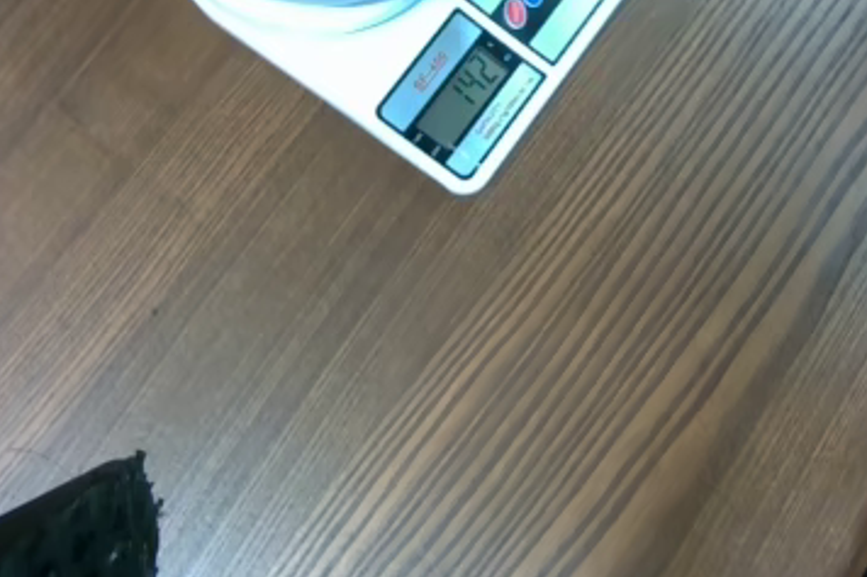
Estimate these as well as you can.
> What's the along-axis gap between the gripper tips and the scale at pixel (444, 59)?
The forward offset of the scale at pixel (444, 59) from the gripper's fingertips along the tool axis is 30.8 cm.
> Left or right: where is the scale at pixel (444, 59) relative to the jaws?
Measured against the claw, the scale at pixel (444, 59) lies left.
